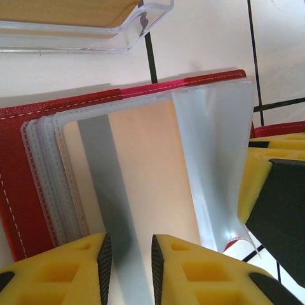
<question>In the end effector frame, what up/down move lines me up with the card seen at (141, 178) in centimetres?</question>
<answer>Offset is 1.7 cm up.</answer>
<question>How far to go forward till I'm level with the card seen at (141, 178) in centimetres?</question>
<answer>Approx. 2.0 cm.</answer>
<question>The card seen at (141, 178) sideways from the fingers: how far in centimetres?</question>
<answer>Should be 0.4 cm right.</answer>
